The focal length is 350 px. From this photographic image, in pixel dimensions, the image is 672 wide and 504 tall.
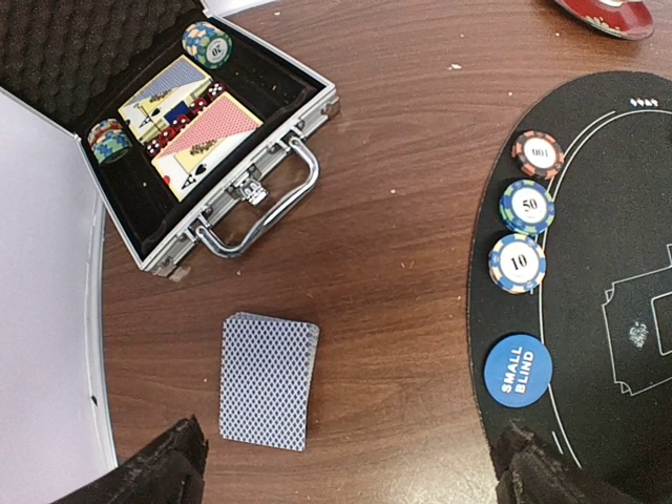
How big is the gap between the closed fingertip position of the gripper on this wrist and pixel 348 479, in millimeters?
152

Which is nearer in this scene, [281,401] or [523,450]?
[523,450]

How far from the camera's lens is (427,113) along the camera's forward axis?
269 mm

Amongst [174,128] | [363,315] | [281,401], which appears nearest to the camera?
[281,401]

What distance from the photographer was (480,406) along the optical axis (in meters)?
0.208

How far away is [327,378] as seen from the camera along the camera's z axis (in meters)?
0.231

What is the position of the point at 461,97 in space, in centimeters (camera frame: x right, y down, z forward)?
(9.9, -14.1, 26.9)

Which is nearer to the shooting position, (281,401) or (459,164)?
(281,401)

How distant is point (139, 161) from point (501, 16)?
394 mm

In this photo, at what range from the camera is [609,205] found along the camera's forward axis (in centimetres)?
22.4

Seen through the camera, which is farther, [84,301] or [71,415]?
[84,301]

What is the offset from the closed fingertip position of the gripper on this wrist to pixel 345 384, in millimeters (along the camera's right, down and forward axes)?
(0, 30, 136)

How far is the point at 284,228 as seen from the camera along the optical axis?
0.863ft

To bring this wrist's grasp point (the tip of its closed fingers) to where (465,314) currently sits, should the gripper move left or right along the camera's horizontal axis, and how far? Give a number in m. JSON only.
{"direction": "right", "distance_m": 0.080}

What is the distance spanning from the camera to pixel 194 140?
0.876ft

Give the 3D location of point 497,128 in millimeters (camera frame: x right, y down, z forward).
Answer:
(124, -109, 256)

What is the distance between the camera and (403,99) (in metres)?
0.276

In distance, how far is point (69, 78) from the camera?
0.805 feet

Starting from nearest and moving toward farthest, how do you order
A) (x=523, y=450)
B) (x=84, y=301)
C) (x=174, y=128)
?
(x=523, y=450) < (x=174, y=128) < (x=84, y=301)

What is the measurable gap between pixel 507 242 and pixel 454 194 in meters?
0.054

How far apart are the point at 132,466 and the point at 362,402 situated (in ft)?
0.587

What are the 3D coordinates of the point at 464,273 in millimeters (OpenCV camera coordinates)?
(82, 8, 234)

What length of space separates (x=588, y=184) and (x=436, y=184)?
0.127 metres

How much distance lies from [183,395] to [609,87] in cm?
47.0

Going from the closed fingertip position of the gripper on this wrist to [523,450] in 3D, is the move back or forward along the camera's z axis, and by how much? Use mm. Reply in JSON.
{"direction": "back", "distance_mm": 19}

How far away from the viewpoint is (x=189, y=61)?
298 mm

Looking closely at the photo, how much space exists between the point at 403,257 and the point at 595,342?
0.509 ft
